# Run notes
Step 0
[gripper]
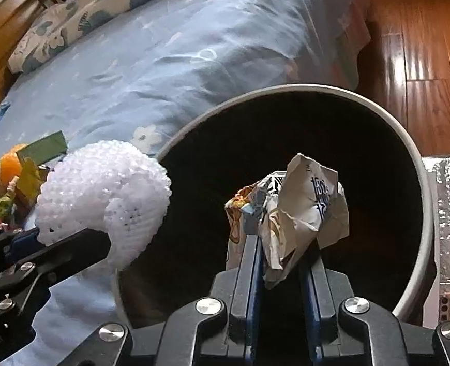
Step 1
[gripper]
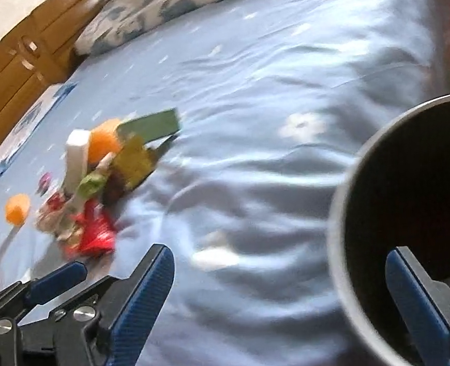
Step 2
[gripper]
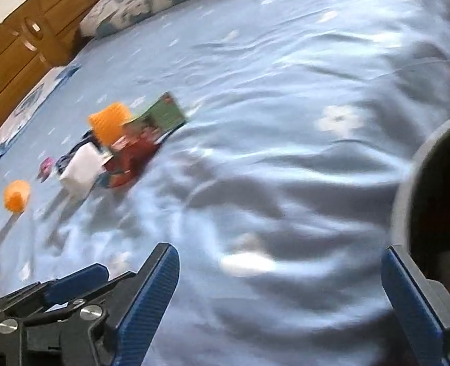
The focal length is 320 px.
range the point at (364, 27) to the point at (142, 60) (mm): 651
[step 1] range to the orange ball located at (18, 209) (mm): 622
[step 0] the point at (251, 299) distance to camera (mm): 85
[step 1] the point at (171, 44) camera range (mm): 900
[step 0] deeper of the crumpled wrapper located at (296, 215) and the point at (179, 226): point at (179, 226)
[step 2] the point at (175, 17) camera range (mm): 973
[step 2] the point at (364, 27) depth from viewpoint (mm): 344
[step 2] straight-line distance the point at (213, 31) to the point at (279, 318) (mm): 655
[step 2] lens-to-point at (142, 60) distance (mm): 828
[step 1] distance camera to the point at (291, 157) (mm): 284
